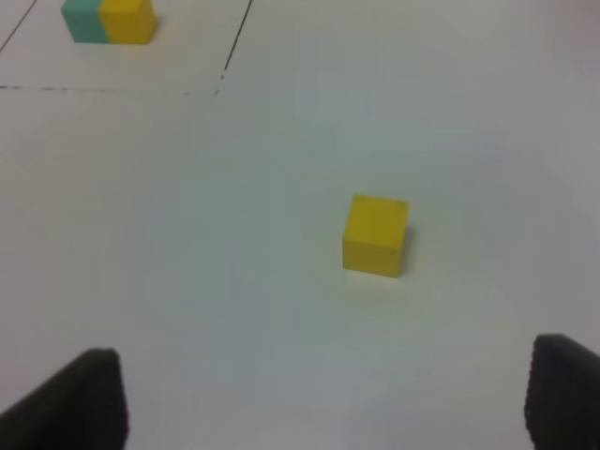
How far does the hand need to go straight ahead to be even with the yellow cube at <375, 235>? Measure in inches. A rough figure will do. Approx. 10 inches
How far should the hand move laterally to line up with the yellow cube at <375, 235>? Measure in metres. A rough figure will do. Right by 0.06 metres
